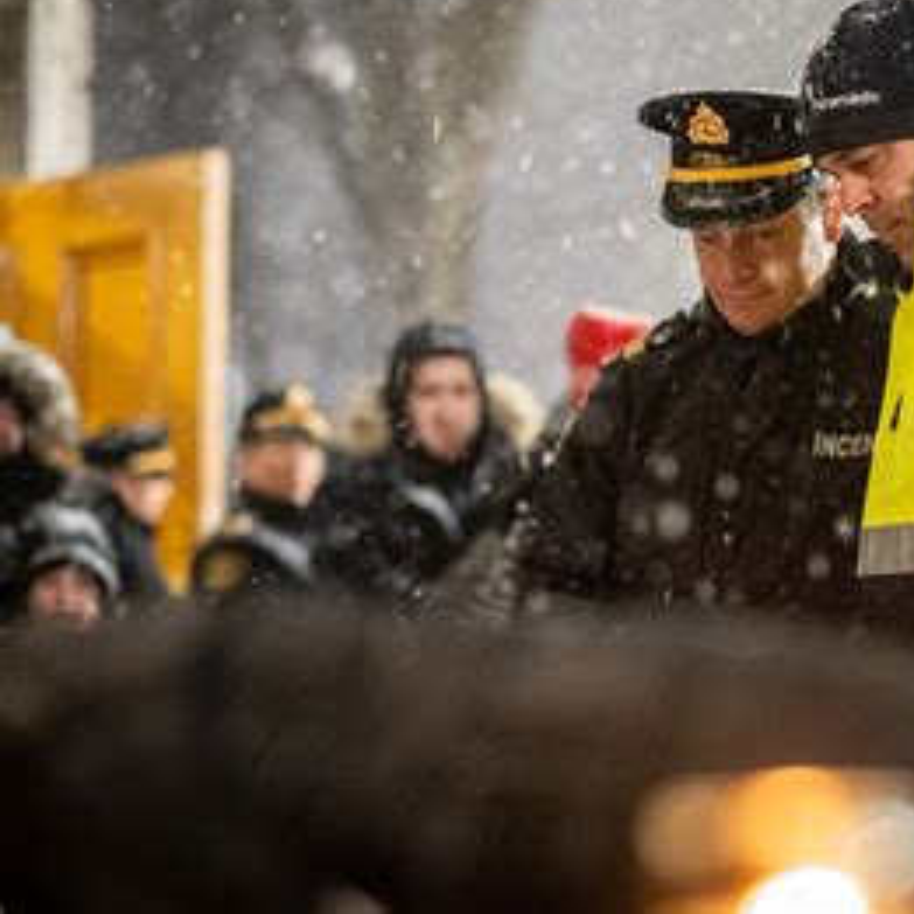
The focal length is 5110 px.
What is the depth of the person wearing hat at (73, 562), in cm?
1078.1
